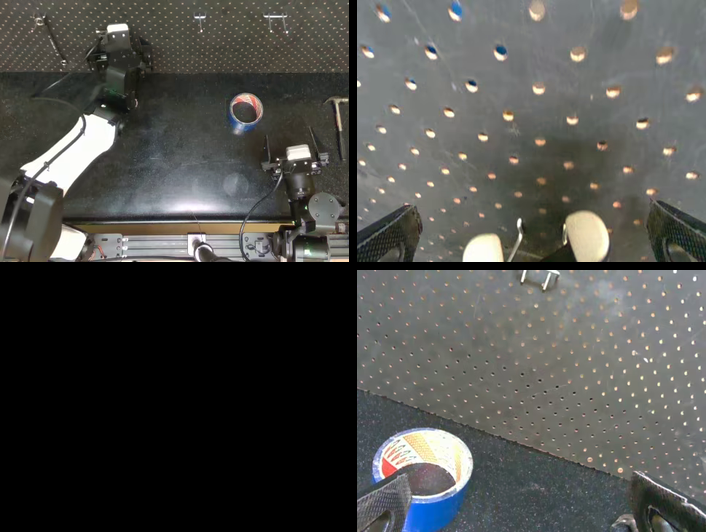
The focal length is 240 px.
Determine how far the end effector tips are from the blue tape roll at [423, 468]. Measure in millimeters.
From the end effector fingertips to the blue tape roll at [423, 468] it is 211mm.
